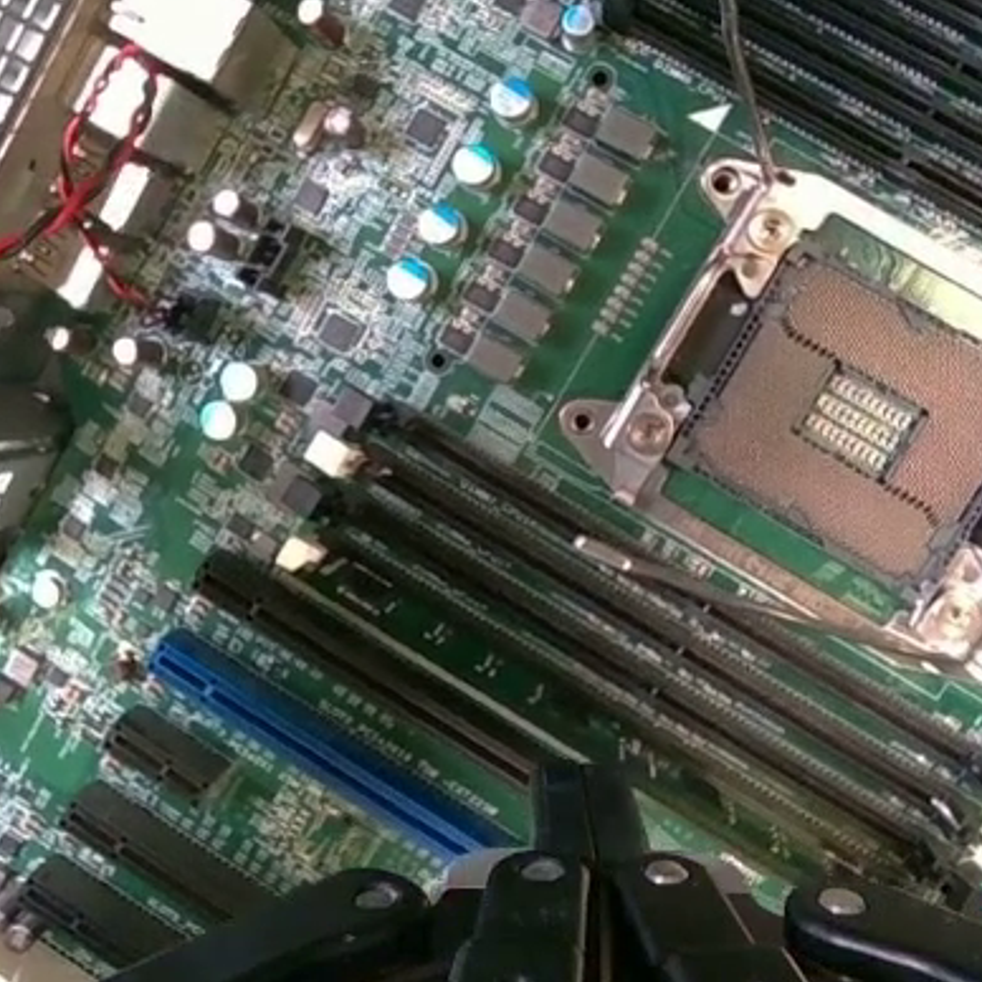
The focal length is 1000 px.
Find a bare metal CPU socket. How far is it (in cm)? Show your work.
Pixel: (856, 418)
Edge pixels: (803, 529), (926, 313)
Span in pixels = √((926 − 803)² + (529 − 313)²) = 249 px
Physical span ≈ 4.9 cm
Distance from the camera = focal length × physical span / span in pixels = 1000 × 4.9 / 249 = 19.7 cm
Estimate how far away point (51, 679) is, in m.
0.224
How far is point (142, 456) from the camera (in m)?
0.220
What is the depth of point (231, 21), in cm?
18.3
